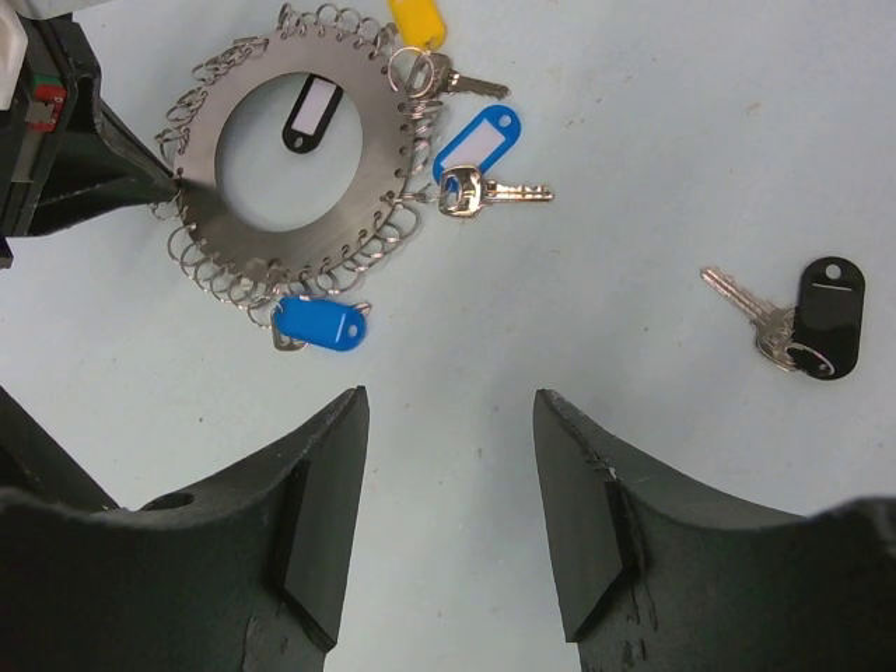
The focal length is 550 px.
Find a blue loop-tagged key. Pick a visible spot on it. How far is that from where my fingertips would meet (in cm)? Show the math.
Where the fingertips would meet: at (450, 401), depth ~ 14.9 cm
Blue loop-tagged key: at (331, 325), depth ~ 26.0 cm
Forward = object depth - fingertip depth = 26.0 - 14.9 = 11.1 cm
Right of the fingertips ~ -5.7 cm
Down from the fingertips ~ -2.4 cm
Total distance = sqrt(forward**2 + right**2 + down**2) = sqrt(11.1**2 + (-5.7)**2 + (-2.4)**2) = 12.7 cm
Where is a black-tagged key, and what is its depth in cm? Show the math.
Pixel: (822, 349)
Opposite edges: (818, 378), (840, 258)
Size in pixels = sqrt((840 - 818)**2 + (378 - 258)**2) = 122 px
True size ~ 4.8 cm
Depth = focal length * true size / size in pixels = 550 * 4.8 / 122 = 21.6 cm
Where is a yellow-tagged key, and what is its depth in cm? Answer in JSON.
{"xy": [422, 27], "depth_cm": 27.6}
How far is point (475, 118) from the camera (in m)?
0.26
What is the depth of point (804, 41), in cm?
22.8
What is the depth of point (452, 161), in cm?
26.3
